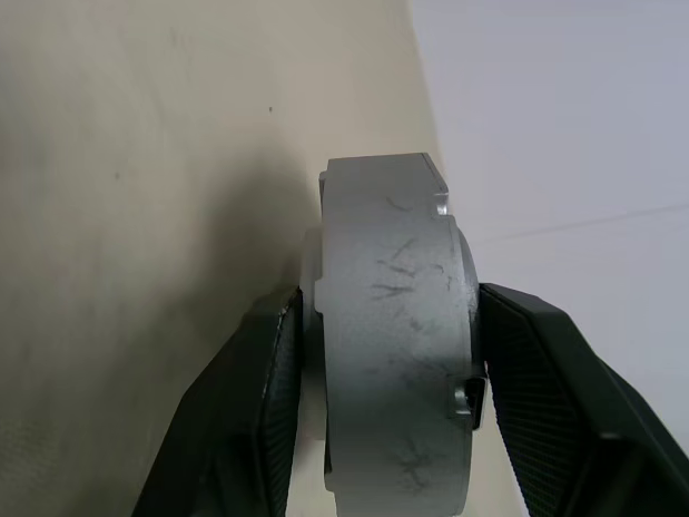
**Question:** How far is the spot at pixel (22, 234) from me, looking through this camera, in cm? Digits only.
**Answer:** 7.2

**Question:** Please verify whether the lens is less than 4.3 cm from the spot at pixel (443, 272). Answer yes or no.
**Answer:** no

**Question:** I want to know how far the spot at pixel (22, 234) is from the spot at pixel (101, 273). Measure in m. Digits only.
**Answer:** 0.015

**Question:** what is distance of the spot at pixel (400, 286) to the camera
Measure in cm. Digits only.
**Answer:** 8.2

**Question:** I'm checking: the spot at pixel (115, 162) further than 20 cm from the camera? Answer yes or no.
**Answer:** no

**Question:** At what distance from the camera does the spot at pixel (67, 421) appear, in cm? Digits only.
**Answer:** 7.2

